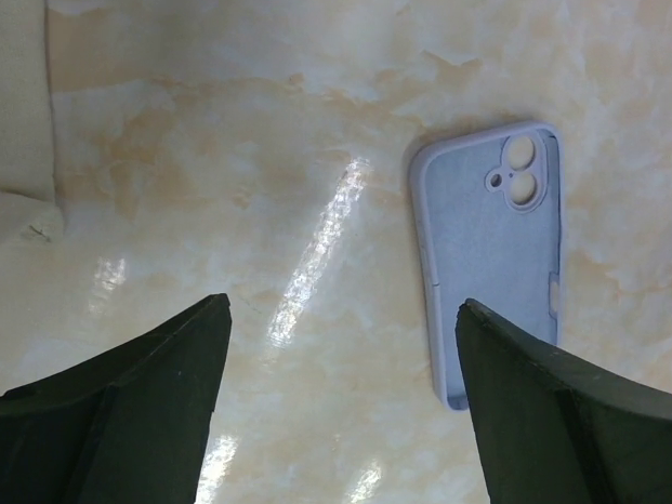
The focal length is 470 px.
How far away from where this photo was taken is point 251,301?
0.21 m

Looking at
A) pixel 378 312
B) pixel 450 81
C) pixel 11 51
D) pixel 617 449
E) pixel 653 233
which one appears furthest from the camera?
pixel 653 233

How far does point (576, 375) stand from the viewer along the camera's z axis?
0.08 meters

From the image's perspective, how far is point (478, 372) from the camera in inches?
4.84

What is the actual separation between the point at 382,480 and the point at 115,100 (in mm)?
246

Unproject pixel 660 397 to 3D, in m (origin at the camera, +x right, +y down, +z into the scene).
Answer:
(0.052, 0.023, 0.074)

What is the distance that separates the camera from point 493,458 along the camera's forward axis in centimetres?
11.1

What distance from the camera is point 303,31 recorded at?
0.18 m

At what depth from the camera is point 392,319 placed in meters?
0.24

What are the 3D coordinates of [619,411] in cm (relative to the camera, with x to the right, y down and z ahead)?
(3.8, 2.1, 6.2)

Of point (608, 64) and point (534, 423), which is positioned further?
point (608, 64)

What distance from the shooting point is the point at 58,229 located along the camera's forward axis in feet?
0.58

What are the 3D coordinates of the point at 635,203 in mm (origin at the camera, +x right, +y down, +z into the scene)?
(169, -27, 260)

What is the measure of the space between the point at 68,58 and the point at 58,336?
0.11 metres

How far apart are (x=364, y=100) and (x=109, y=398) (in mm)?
157

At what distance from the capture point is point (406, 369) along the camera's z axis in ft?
0.83

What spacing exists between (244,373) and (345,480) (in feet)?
0.33

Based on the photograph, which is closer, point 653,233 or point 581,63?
point 581,63

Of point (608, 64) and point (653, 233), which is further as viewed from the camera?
point (653, 233)

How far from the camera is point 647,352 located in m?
0.31

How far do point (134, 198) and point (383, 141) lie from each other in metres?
0.11

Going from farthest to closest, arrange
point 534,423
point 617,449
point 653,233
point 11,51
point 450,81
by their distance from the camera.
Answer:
point 653,233
point 450,81
point 11,51
point 534,423
point 617,449

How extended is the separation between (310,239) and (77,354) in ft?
0.36
